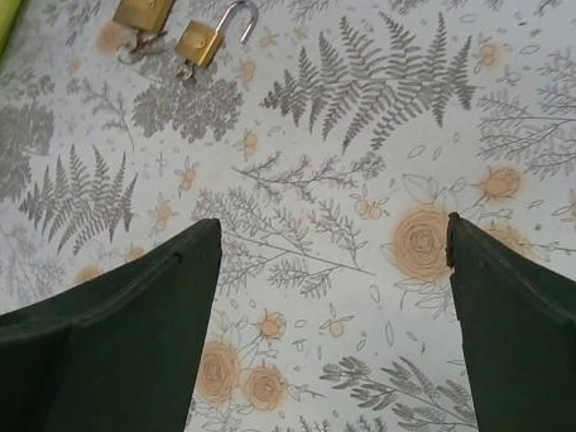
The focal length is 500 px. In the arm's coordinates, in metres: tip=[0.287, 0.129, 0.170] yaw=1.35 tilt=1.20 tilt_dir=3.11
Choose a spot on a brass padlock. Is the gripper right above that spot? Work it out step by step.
Brass padlock: pixel (198, 44)
Spot straight below the gripper: (456, 268)
Offset right in the picture ≈ -0.193 m
Offset up in the picture ≈ 0.183 m
Picture right, in the arm's axes = (cos(yaw), sin(yaw)) = (cos(1.35), sin(1.35)) = (0.219, 0.976)
Picture up, in the arm's axes = (-sin(yaw), cos(yaw)) = (-0.976, 0.219)
Move = offset right * picture right + offset up * picture up = -0.193 * (0.219, 0.976) + 0.183 * (-0.976, 0.219) = (-0.221, -0.148) m
Goal = tip + move = (0.287, 0.129) + (-0.221, -0.148) = (0.066, -0.019) m
Length of the move = sqrt((-0.221)^2 + (-0.148)^2) = 0.266 m
Lined up (within 0.02 m)? 0.266 >= 0.02, so no
